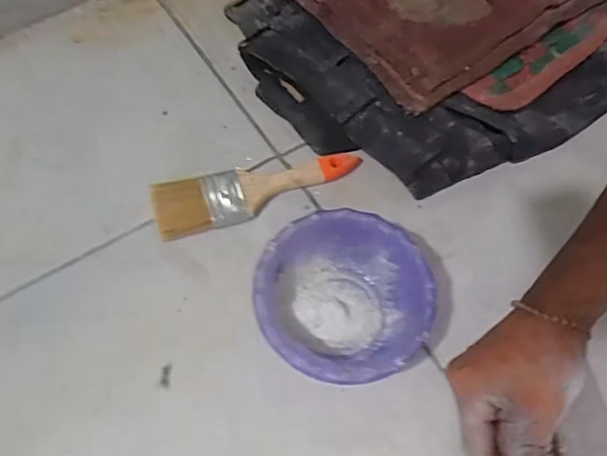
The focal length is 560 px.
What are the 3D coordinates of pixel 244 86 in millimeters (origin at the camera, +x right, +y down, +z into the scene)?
(-59, -140, 554)

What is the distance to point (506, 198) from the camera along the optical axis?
500 mm

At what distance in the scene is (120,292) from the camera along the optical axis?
447 mm

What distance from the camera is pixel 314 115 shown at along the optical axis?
1.669ft

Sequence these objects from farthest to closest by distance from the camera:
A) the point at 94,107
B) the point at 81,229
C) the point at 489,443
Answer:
the point at 94,107, the point at 81,229, the point at 489,443

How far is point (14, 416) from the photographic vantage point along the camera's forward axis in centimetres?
39.7

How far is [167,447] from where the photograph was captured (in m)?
0.402

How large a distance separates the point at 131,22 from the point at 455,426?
509mm

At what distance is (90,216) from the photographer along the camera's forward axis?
483 mm

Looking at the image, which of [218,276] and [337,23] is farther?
[337,23]

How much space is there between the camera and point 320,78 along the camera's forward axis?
20.60 inches

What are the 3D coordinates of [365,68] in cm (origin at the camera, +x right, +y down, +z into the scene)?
(5.9, -15.1, 53.0)

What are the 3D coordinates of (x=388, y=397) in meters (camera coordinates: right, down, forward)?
(0.064, 0.127, 0.418)

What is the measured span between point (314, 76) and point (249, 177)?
0.119m

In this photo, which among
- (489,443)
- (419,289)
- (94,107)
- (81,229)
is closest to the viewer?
(489,443)

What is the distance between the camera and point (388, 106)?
513mm

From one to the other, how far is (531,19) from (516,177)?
18.3cm

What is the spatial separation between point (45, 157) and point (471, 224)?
0.385 metres

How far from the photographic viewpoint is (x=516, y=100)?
539 mm

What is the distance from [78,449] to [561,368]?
326 millimetres

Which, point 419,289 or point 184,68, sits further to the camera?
point 184,68

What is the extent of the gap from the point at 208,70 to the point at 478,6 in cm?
28.6
